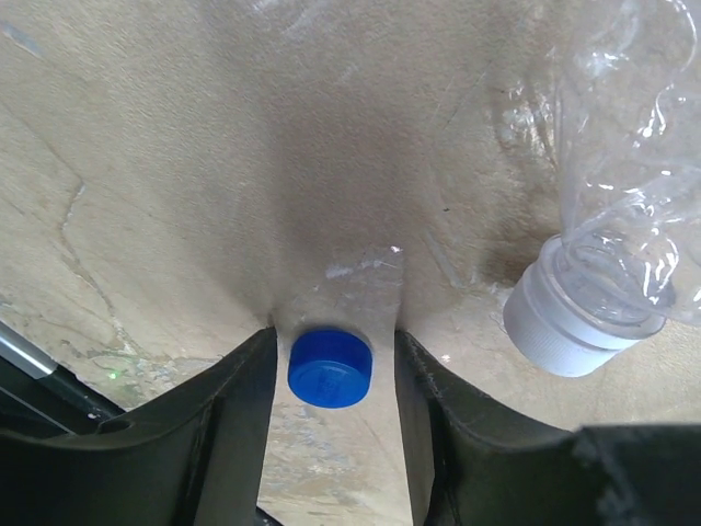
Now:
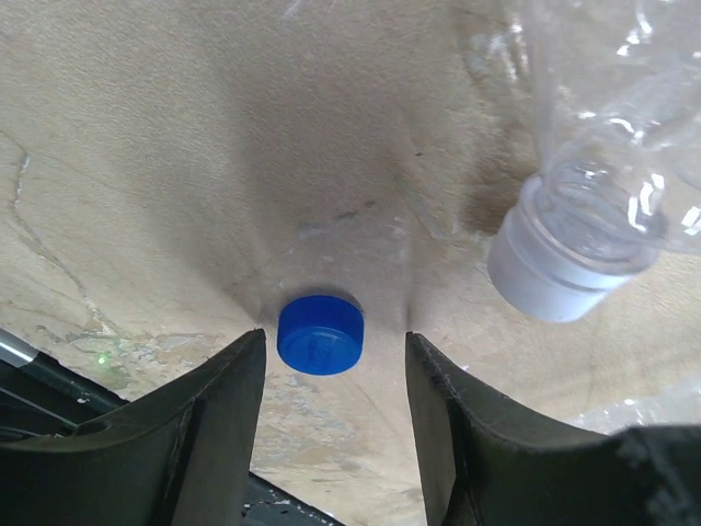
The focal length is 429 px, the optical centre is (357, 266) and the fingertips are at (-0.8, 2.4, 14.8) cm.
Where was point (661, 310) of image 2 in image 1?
[665, 369]
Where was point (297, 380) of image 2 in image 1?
[306, 411]
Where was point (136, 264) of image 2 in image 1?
[167, 290]
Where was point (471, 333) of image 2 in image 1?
[480, 378]
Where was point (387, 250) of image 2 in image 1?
[407, 294]
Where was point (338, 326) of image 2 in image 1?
[349, 362]
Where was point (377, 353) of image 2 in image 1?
[386, 390]
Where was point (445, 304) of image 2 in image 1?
[457, 348]
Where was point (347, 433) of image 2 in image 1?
[349, 467]
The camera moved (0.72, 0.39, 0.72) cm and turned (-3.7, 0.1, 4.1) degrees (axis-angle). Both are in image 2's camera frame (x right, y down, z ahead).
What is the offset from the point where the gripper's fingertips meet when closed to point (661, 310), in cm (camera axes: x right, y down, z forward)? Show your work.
Same point in image 1: (665, 369)
Lens distortion: small
Corrected for the turn = (665, 369) rotated by (3.7, -0.1, -4.1) degrees = (666, 318)
Parallax in y = 318 − 310 = 8 px, too small to triangulate
Estimated depth ≈ 14.6 cm
Right of the camera ≈ 10.5 cm
Down from the camera ≈ 1.5 cm
From the fingertips = (right, down, depth) − fingertips = (10.5, 1.5, 14.6) − (-0.8, 2.4, 14.8) = (11.3, -0.9, -0.2) cm
Between the fingers? no
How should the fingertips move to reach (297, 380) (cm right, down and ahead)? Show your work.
Same point in image 1: (306, 411)
Lens distortion: small
Corrected for the turn = (306, 411) rotated by (3.7, -0.1, -4.1) degrees = (316, 384)
Parallax in x = 316 − 297 = 19 px
Pixels from centre = 316 − 357 = -41 px
Depth = (focal length × move right − pixels from centre × move ahead) / parallax = (429 × 0.72 − (-41) × 0.72) / 19 = (308.88 − (-29.52)) / 19 = 338.4 / 19 = 17.8 cm
Right of the camera = (x − centre x) × depth / focal length = (297 − 357) × 17.8 / 429 = -2.5 cm
Down from the camera = (y − centre y) × depth / focal length = (380 − 266) × 17.8 / 429 = 4.7 cm
From the fingertips = (right, down, depth) − fingertips = (-2.5, 4.7, 17.8) − (-0.8, 2.4, 14.8) = (-1.7, 2.3, 3.0) cm
Between the fingers? no
